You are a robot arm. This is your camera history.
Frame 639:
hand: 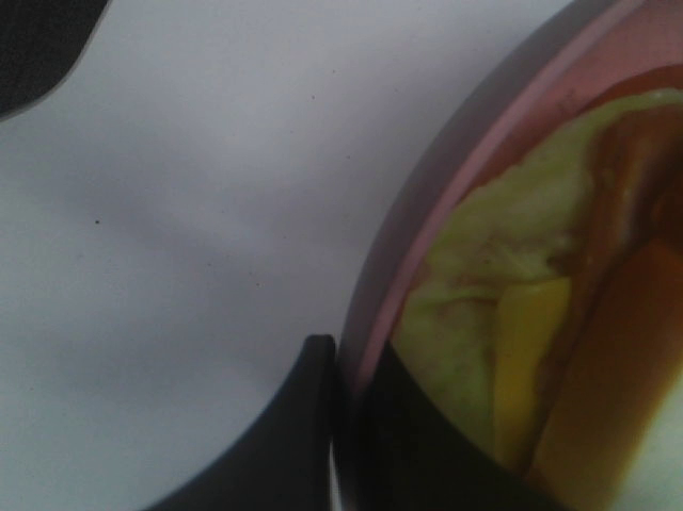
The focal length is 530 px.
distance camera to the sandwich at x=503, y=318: 12.2 cm
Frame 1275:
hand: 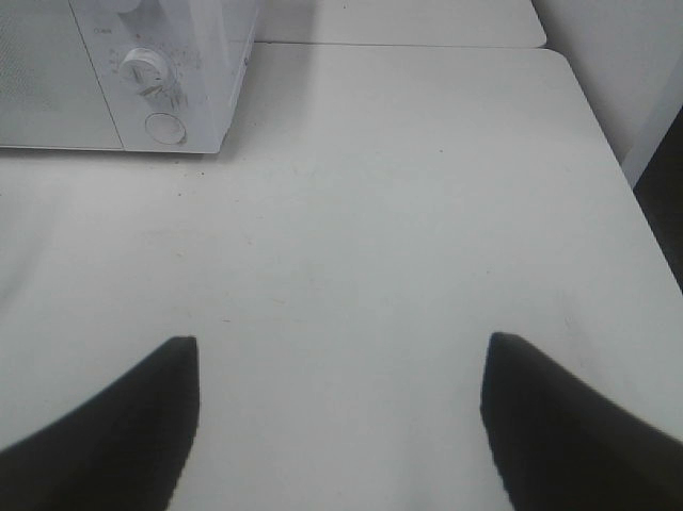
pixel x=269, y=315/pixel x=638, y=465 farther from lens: pixel x=269, y=315
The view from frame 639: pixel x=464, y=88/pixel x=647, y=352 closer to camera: pixel x=647, y=352
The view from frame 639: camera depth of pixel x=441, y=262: 11.8 cm
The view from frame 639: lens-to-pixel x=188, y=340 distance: 22.1 cm
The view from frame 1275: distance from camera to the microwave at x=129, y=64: 43.8 cm
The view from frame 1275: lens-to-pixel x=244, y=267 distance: 44.8 cm
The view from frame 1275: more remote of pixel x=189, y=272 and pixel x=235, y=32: pixel x=235, y=32
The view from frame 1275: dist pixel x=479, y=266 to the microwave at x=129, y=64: 33.3 cm
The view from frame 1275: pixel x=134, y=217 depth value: 48.6 cm
